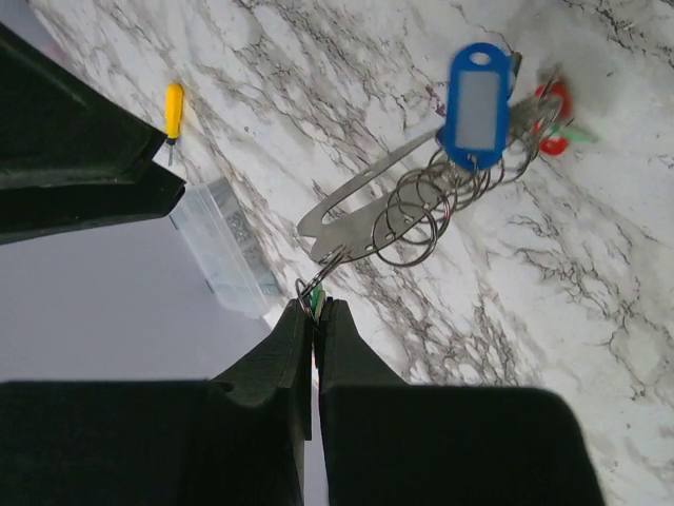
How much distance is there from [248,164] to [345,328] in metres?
0.424

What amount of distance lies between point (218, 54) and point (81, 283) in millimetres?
390

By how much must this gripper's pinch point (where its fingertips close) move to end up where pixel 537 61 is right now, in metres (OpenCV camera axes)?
(0.124, -0.136, 0.094)

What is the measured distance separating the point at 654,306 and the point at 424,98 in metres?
0.212

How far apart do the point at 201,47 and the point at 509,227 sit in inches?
14.43

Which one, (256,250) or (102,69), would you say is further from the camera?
(102,69)

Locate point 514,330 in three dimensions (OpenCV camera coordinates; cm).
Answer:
(15.3, 6.3, 36.1)

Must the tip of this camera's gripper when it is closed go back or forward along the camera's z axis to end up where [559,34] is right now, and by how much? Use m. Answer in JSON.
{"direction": "forward", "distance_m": 0.081}

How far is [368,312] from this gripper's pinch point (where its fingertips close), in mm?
350

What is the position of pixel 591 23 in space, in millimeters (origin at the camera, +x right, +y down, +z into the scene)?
(134, -125, 218)

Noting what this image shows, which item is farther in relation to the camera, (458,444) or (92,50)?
(92,50)

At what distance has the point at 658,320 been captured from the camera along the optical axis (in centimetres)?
27.5

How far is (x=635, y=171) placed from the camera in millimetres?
240

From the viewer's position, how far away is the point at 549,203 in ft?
0.929

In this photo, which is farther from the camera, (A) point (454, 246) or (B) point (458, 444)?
(A) point (454, 246)

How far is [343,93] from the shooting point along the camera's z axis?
1.145 ft

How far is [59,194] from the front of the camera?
12.8cm

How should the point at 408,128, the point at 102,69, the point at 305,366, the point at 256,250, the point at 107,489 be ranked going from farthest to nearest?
1. the point at 102,69
2. the point at 256,250
3. the point at 408,128
4. the point at 305,366
5. the point at 107,489

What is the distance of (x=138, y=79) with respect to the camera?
565 millimetres

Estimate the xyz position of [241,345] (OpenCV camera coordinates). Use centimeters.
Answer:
(-16.4, 14.4, 68.5)

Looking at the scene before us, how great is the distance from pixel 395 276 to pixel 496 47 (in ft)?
0.779

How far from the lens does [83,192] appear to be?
0.424 ft

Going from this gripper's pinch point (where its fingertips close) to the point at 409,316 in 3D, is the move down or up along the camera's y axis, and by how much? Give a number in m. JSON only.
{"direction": "down", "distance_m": 0.044}

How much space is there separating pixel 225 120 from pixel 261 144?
0.061 meters

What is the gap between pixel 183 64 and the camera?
478 millimetres

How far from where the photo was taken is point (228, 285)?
0.628 m

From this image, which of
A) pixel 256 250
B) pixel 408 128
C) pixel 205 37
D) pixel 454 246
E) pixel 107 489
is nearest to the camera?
pixel 107 489
